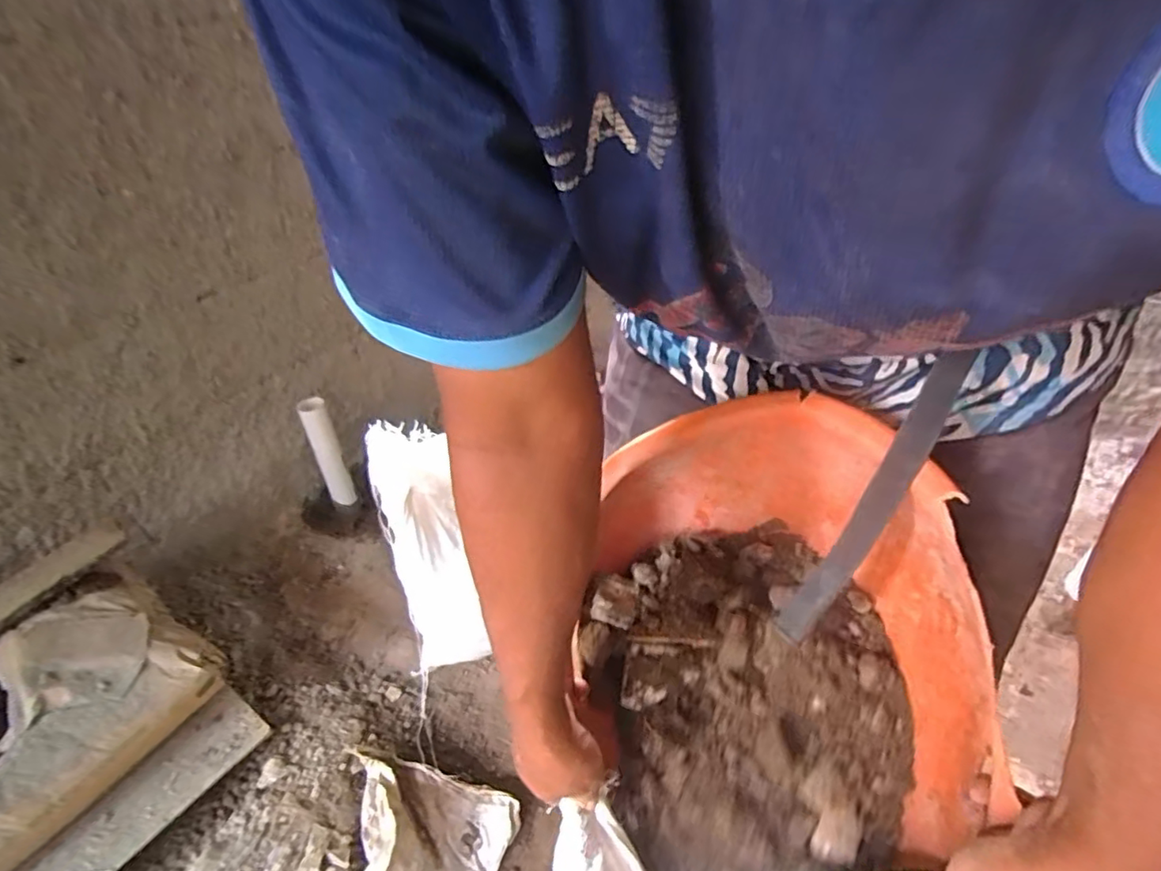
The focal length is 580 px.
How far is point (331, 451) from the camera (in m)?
1.335
